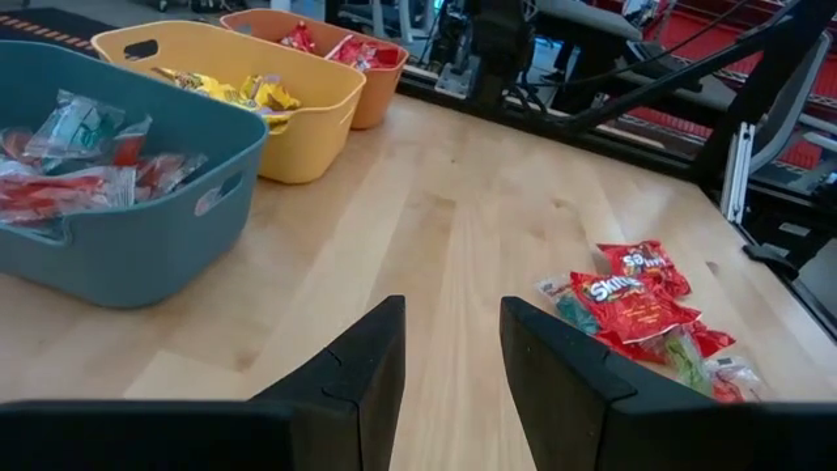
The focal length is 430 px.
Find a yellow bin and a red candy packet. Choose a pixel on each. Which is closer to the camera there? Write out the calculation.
Yellow bin: at (204, 50), depth ≈ 43.4 cm
Red candy packet: at (641, 259), depth ≈ 38.7 cm
Depths: 38.7 < 43.4
Closer: red candy packet
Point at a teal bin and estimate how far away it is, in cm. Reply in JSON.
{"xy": [128, 254], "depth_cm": 20.4}
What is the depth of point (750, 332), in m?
0.373
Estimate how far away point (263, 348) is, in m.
0.241
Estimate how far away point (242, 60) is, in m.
0.439
